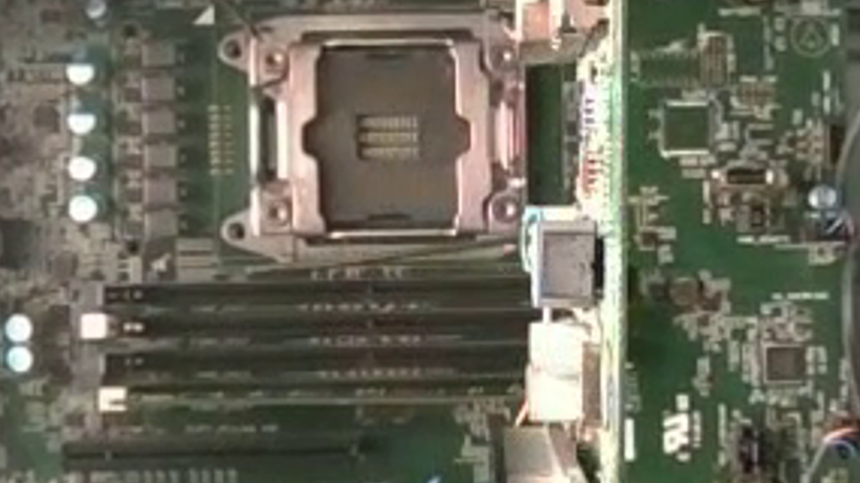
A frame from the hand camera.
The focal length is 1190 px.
Q1. Estimate the square processor socket at (387, 122)'s real width, not how big it looks in the image. [centimeters] Digits only.
A1. 8.2

